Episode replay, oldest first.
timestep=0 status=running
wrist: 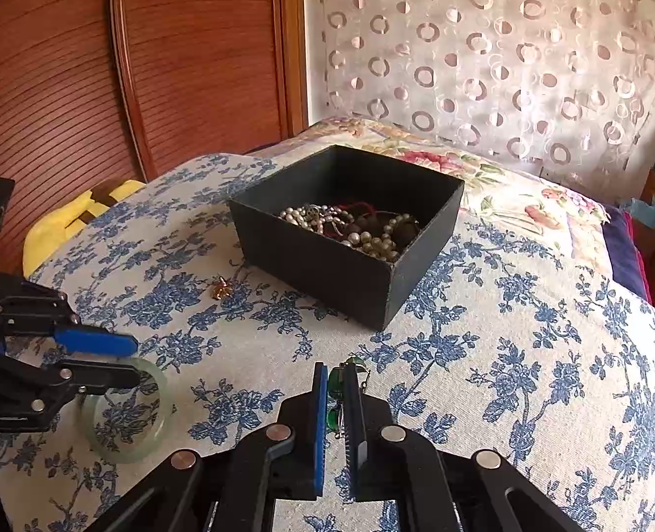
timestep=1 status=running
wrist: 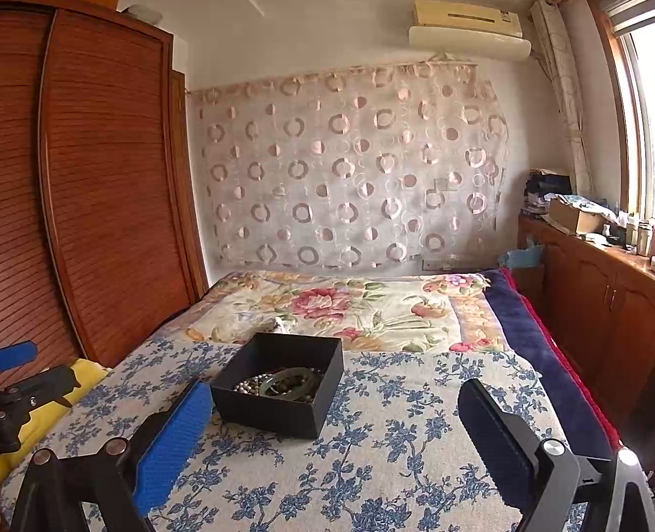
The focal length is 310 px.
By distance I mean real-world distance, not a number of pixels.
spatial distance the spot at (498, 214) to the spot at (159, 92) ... 2.228m
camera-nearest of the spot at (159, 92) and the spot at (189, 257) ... The spot at (159, 92)
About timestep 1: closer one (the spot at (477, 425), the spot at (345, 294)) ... The spot at (477, 425)
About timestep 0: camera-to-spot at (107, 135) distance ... 0.667m
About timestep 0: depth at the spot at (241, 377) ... 0.163m
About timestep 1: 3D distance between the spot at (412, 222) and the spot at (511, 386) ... 1.879m
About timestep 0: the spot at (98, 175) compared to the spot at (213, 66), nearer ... The spot at (98, 175)
